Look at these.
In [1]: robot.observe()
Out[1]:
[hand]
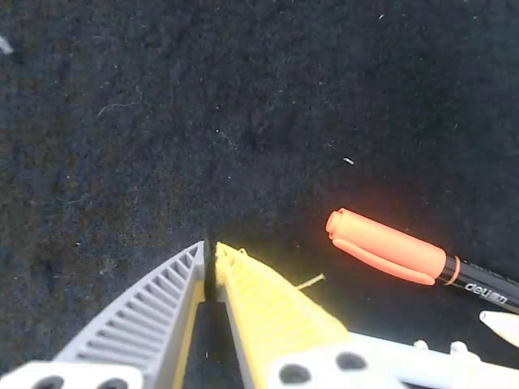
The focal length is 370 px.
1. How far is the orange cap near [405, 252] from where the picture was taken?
126 mm
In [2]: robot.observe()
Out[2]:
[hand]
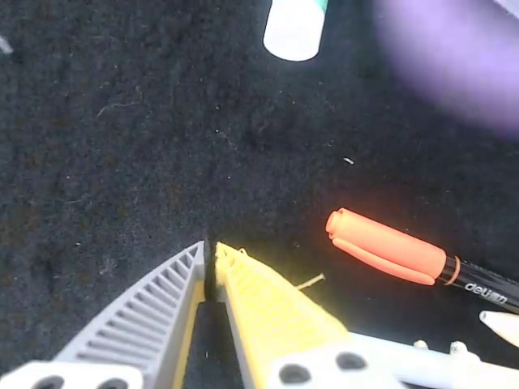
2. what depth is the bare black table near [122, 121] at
139 mm
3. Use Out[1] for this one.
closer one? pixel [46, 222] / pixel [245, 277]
Pixel [245, 277]
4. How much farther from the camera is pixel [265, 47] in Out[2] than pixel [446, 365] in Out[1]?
20 mm
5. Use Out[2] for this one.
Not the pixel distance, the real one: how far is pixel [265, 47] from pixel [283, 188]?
54 mm
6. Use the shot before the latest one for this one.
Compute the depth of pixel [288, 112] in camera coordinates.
139 mm
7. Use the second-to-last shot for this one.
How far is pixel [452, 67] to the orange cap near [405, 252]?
73 mm
